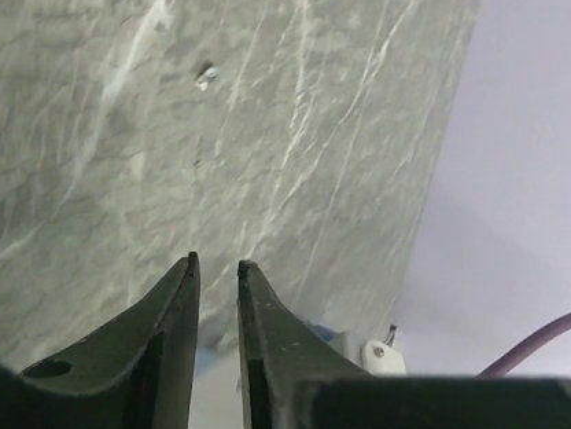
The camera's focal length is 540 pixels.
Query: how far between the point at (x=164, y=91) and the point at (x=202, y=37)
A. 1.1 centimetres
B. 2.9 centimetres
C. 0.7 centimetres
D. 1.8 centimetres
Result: B. 2.9 centimetres
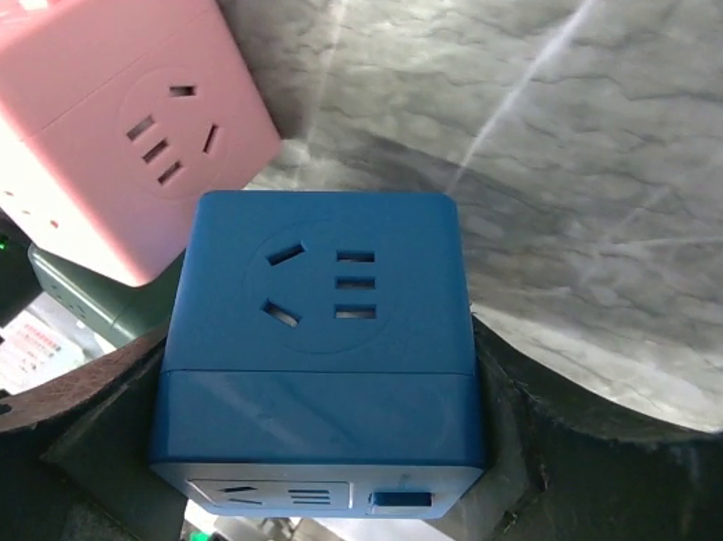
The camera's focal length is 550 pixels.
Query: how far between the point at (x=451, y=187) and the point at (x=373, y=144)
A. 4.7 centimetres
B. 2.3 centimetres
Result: B. 2.3 centimetres
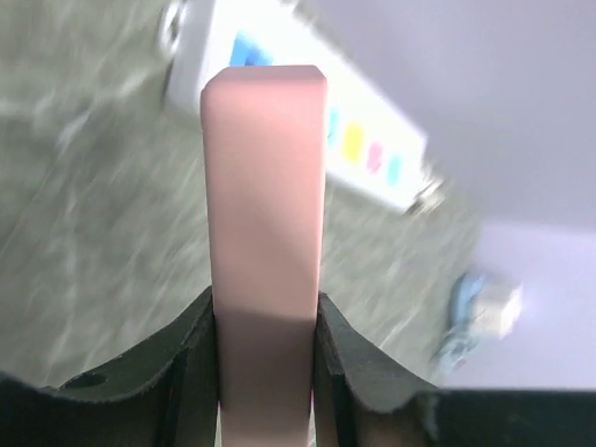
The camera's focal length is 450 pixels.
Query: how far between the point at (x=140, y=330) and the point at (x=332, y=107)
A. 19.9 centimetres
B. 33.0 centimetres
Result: A. 19.9 centimetres
